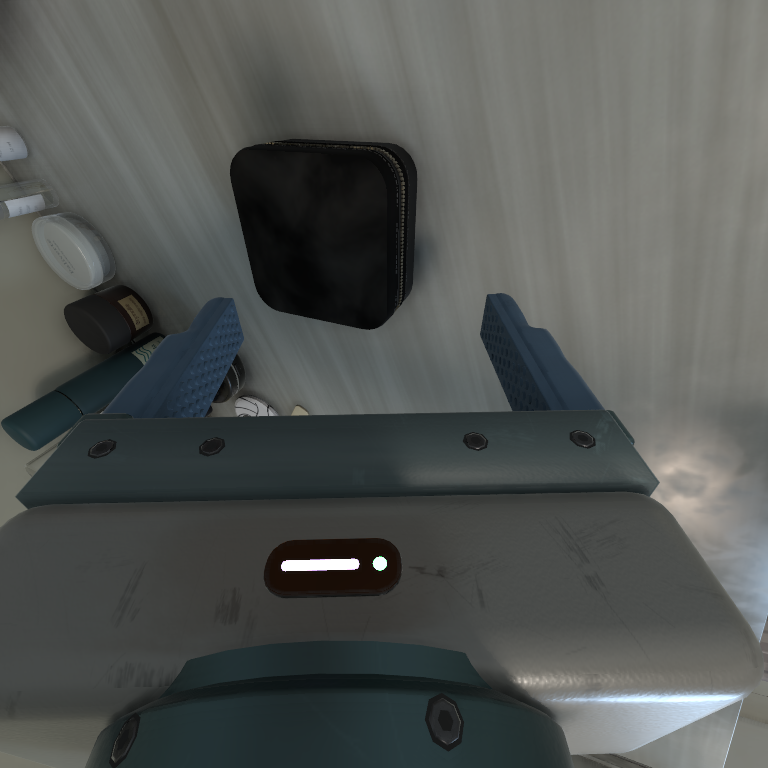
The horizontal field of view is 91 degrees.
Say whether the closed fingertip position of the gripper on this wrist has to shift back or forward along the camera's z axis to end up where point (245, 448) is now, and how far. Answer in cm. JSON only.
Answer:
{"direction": "back", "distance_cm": 8.9}

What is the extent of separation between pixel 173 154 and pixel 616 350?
0.341 m

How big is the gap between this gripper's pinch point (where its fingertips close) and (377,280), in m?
0.067

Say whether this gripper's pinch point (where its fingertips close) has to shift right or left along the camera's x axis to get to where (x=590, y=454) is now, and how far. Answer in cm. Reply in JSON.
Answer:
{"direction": "right", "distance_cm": 4.8}

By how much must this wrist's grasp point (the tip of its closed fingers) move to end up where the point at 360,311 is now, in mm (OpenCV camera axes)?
(-5, -17, 76)

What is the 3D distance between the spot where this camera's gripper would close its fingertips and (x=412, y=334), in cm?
13.4

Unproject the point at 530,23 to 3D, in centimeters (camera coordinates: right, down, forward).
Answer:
(6.6, -16.2, 16.9)

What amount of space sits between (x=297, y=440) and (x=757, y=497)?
13.16 inches

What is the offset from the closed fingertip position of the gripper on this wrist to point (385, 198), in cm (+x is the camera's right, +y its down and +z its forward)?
(1.0, -6.5, 3.0)

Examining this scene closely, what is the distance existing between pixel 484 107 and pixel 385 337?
6.27 inches

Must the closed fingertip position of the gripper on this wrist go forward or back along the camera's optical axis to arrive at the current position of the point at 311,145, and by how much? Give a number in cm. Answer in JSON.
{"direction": "forward", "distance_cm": 4.9}

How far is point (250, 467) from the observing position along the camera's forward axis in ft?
0.223

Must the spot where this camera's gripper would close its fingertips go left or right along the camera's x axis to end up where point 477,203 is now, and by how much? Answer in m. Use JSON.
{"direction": "right", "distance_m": 0.064}

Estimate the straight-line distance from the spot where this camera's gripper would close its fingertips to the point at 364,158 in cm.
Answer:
8.5

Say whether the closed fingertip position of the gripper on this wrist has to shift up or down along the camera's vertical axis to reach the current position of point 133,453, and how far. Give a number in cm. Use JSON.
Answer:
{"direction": "down", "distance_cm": 4.2}

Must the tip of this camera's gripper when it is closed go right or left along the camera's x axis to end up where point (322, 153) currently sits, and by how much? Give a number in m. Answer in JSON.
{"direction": "left", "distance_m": 0.022}

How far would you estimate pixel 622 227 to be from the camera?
0.200 m

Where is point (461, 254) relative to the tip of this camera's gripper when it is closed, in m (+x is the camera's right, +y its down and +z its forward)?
(0.059, -0.054, 0.080)

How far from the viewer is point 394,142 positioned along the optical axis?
21.9cm

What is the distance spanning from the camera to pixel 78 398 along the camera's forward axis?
13.56 inches
